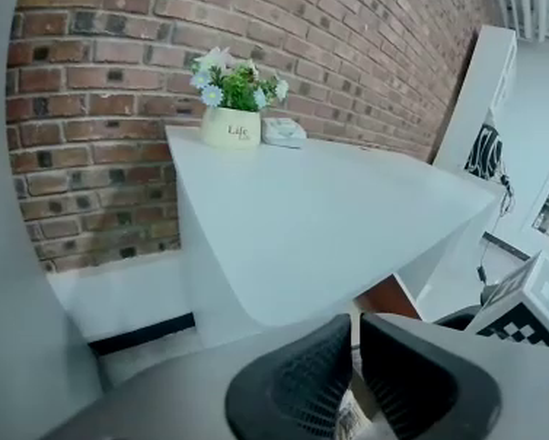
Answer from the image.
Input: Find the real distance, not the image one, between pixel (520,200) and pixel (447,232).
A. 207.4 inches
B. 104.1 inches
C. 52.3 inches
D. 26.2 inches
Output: B
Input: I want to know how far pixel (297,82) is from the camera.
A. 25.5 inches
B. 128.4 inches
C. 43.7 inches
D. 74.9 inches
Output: A
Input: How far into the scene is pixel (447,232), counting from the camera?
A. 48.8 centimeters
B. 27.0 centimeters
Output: B
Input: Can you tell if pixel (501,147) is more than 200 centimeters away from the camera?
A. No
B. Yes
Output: A
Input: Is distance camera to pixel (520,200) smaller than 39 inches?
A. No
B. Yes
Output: A
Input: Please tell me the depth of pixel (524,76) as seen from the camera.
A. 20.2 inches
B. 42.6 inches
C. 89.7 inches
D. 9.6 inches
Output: B
